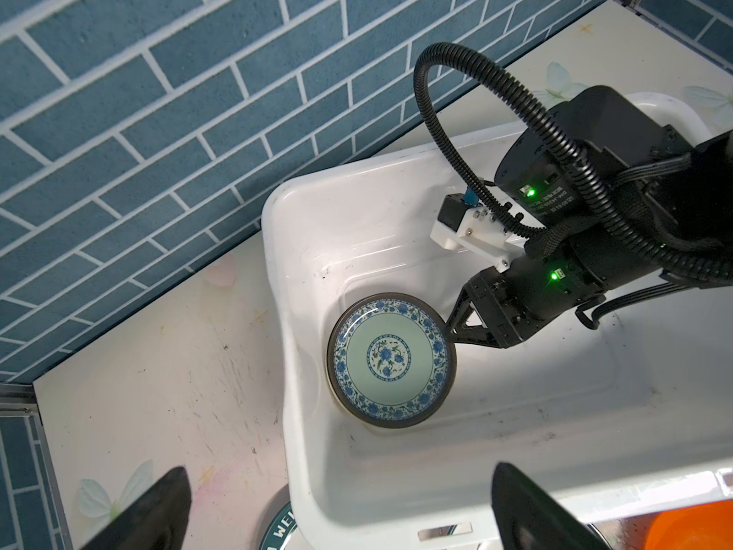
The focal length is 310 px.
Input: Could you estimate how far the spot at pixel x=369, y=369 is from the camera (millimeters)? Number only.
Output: 374
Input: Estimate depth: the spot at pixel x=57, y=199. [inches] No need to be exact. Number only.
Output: 11
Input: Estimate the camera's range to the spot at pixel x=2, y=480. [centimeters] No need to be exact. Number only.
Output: 34
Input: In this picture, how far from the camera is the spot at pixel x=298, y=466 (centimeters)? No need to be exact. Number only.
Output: 23
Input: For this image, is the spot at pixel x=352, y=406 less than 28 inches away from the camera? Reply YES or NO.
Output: YES.
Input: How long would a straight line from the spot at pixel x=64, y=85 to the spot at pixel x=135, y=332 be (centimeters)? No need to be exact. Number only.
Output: 31
